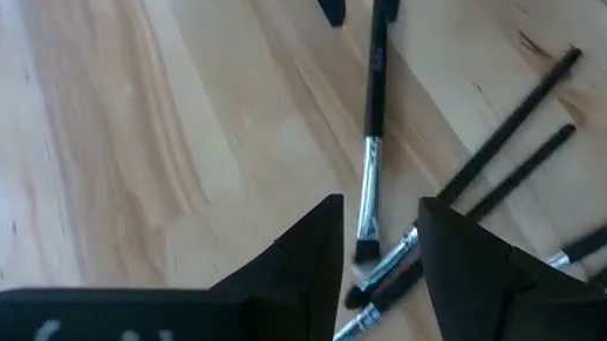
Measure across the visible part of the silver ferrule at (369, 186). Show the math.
Physical span ≈ 4.2 cm
Edge pixels: (368, 239), (371, 136)
Apparent span = sqrt((371 - 368)^2 + (239 - 136)^2) = 103 px
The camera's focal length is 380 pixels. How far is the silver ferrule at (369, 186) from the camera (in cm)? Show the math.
Depth = focal length * physical span / apparent span = 380 * 4.2 / 103 = 15.5 cm
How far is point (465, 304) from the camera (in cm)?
7.5
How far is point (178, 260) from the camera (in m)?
0.153
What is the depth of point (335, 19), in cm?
13.8
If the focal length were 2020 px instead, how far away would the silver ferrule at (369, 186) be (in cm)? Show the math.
Depth = focal length * physical span / apparent span = 2020 * 4.2 / 103 = 82.4 cm
